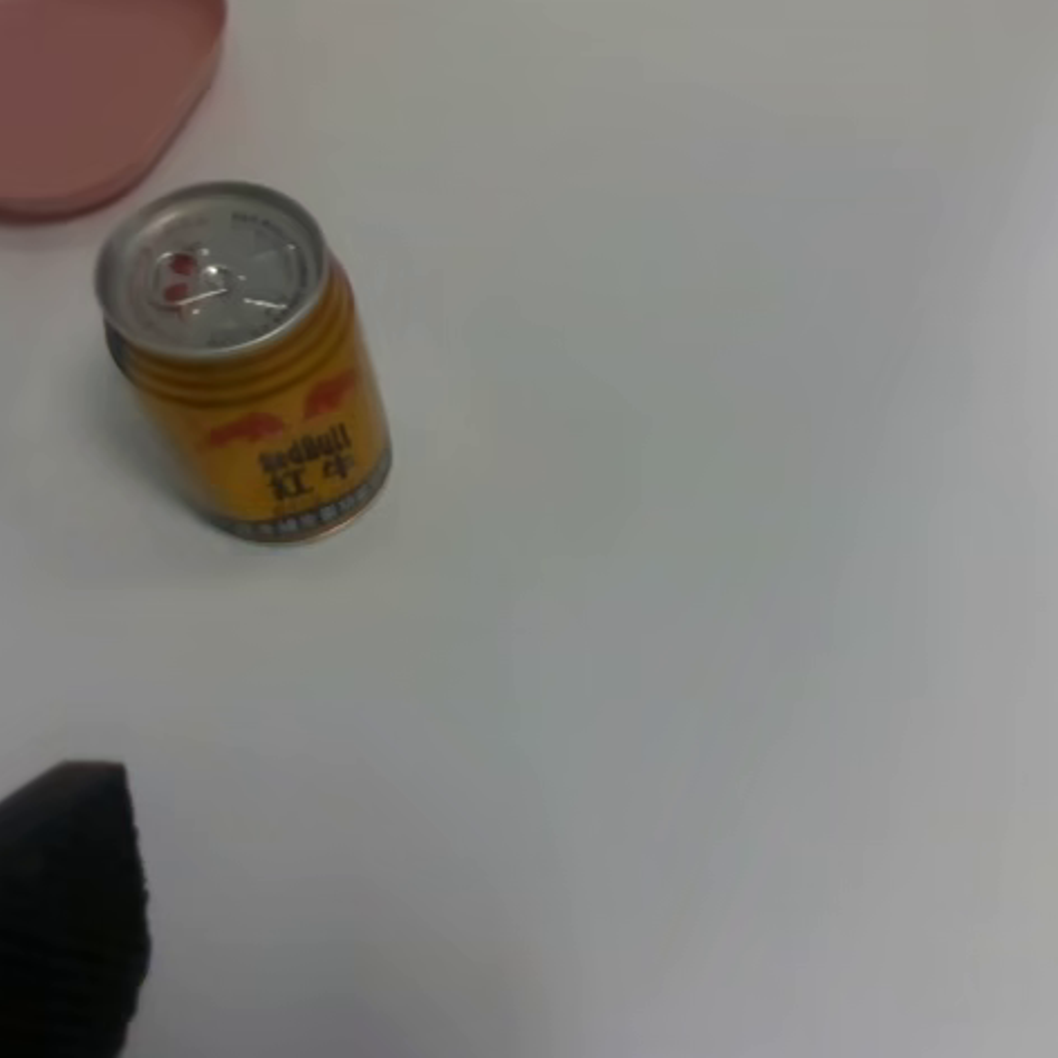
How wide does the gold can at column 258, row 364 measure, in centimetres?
6.2
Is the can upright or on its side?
The can is standing upright.
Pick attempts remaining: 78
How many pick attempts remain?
There are 78 pick attempts remaining.
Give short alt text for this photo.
Gold Red Bull can on a white surface
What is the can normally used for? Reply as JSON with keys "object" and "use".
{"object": "can", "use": "holding a drink"}
